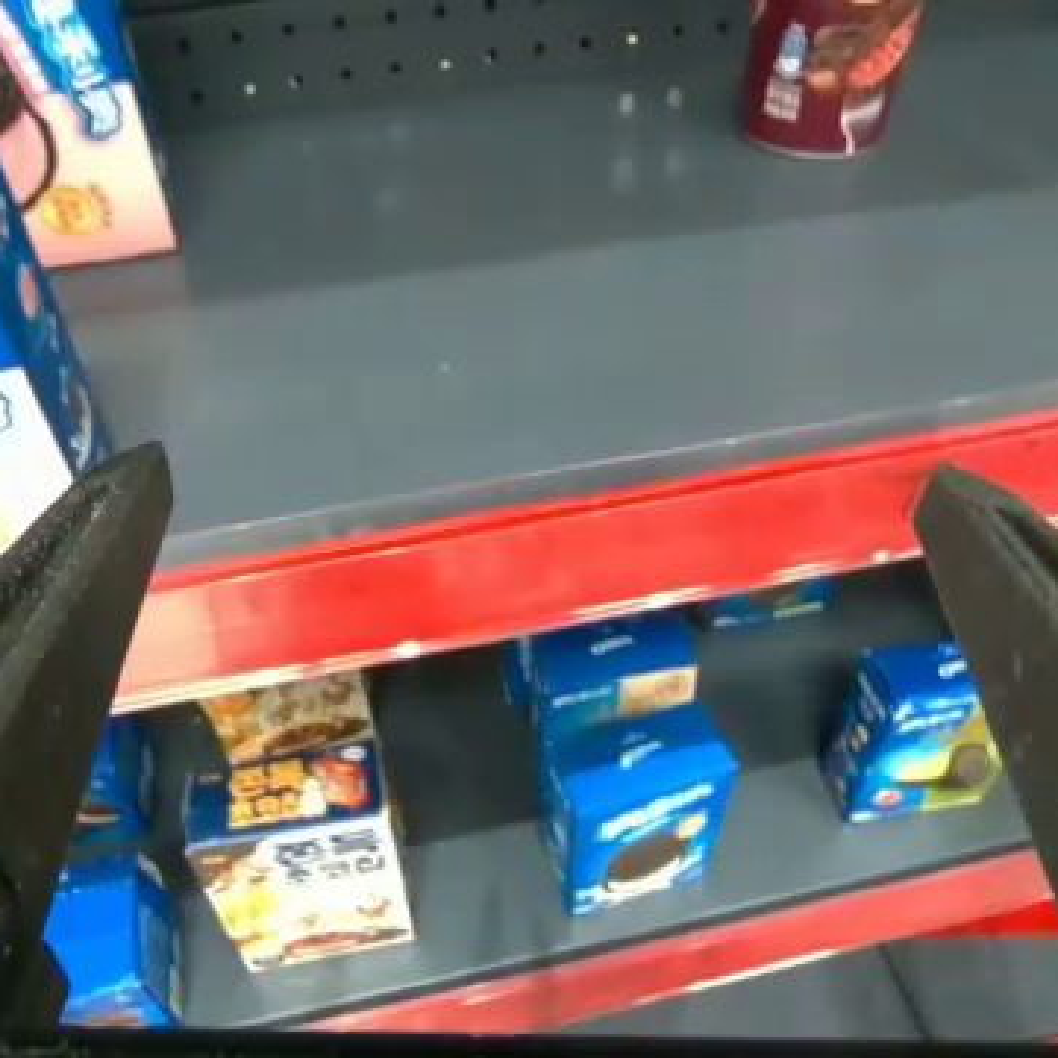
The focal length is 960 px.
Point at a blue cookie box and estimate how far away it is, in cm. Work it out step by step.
Position in the image: (589, 656)
Edge pixels: (532, 691), (691, 646)
Apparent span = sqrt((691 - 532)^2 + (691 - 646)^2) = 165 px
Actual span ≈ 9.7 cm
Depth = focal length * actual span / apparent span = 960 * 9.7 / 165 = 56.4 cm
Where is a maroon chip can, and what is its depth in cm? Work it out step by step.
Position in the image: (830, 45)
Edge pixels: (747, 62), (895, 83)
Apparent span = sqrt((895 - 747)^2 + (83 - 62)^2) = 149 px
Actual span ≈ 6.0 cm
Depth = focal length * actual span / apparent span = 960 * 6.0 / 149 = 38.7 cm
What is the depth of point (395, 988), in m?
0.577
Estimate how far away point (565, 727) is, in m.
0.558
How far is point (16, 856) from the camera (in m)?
0.085
